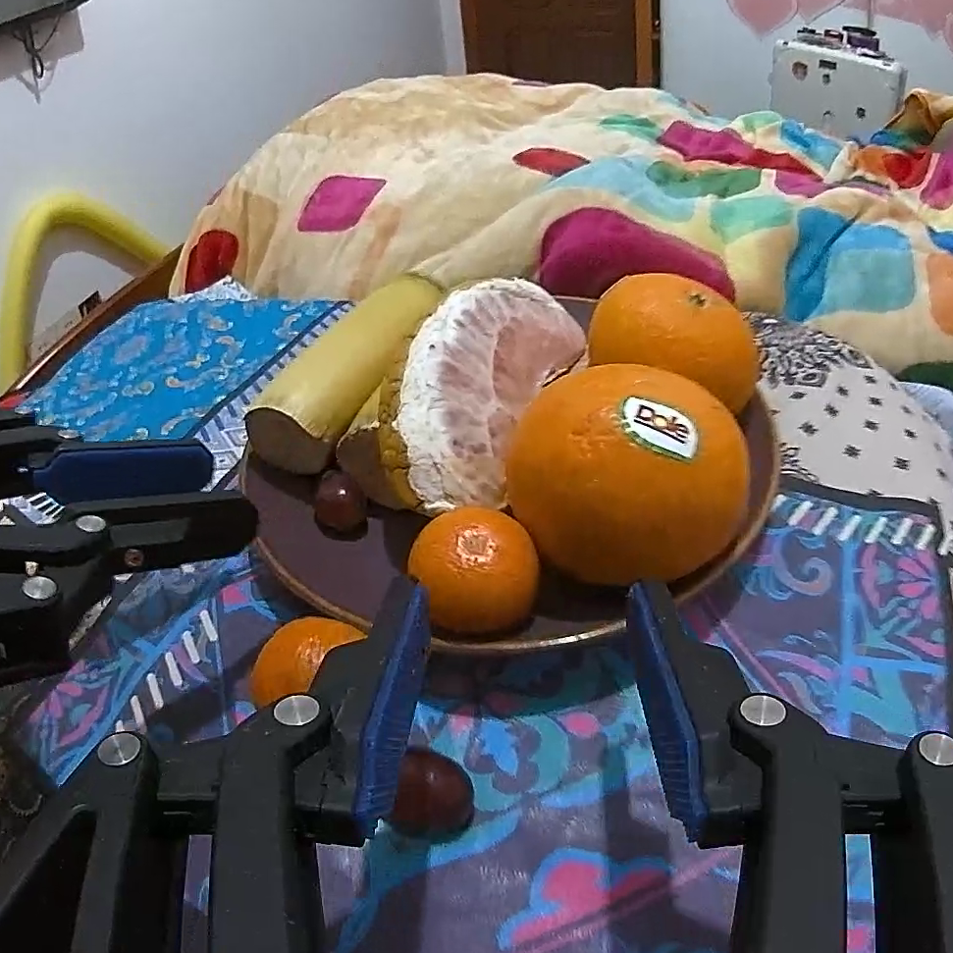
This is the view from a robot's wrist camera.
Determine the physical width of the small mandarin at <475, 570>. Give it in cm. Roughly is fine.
It's about 3 cm across.
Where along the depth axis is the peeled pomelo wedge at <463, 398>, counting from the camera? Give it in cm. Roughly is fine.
Depth: 18 cm.
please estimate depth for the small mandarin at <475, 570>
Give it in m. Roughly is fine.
I'd estimate 0.14 m.
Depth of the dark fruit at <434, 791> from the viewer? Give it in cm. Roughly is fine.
Approximately 12 cm.
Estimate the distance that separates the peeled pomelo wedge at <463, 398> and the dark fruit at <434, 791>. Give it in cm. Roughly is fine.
Just about 11 cm.
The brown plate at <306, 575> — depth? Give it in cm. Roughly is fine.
I'd estimate 17 cm.
